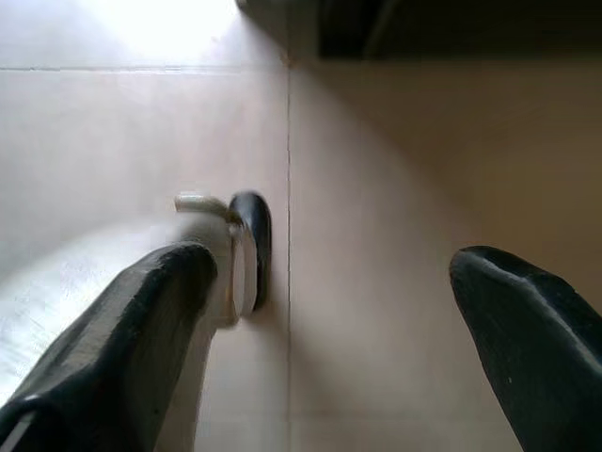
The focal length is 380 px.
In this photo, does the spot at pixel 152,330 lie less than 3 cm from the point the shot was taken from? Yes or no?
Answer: No
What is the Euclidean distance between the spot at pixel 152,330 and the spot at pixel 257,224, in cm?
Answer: 54.3 cm
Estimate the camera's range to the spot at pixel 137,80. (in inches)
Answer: 25.2 in
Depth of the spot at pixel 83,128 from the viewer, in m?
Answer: 0.643 m
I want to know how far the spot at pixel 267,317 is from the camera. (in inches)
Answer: 25.8 in
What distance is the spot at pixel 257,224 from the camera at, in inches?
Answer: 24.0 in
